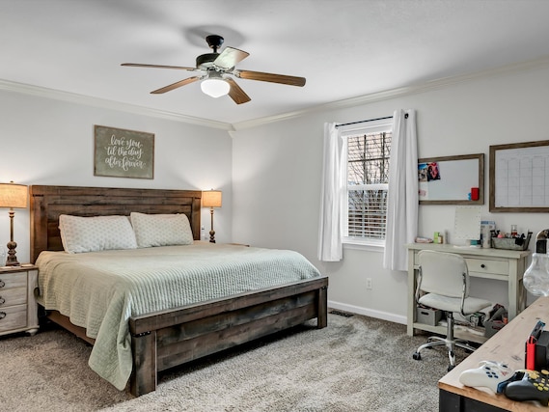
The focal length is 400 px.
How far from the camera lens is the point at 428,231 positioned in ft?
12.4

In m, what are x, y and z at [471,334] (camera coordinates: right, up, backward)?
(1.62, -1.06, -3.22)

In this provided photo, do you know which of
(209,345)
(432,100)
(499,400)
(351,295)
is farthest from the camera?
(351,295)

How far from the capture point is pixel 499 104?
3337 millimetres

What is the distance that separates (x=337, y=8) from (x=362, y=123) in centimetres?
206

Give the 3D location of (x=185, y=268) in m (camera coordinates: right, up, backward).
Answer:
(-0.65, -0.46, -2.94)

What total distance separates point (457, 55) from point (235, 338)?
278 centimetres

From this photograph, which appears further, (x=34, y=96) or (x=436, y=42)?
(x=34, y=96)

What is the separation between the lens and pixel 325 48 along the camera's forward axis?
296cm

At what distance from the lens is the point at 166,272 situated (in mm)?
2816

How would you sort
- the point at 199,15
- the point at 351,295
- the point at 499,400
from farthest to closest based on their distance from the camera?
the point at 351,295
the point at 199,15
the point at 499,400

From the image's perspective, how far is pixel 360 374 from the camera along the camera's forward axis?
9.13ft

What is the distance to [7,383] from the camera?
2.68 meters

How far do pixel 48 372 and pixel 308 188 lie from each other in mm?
3175

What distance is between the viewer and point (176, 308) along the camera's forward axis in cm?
273

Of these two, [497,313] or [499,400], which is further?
[497,313]

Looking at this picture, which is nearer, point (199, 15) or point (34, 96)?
point (199, 15)

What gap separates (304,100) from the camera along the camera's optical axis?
4441 millimetres

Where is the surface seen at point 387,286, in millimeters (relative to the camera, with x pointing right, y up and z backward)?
(1175, -832, -4097)

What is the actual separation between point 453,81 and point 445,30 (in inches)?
42.8

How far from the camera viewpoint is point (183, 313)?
8.94 feet

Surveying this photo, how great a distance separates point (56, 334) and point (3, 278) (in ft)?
2.22

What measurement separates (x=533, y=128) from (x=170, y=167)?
13.1ft
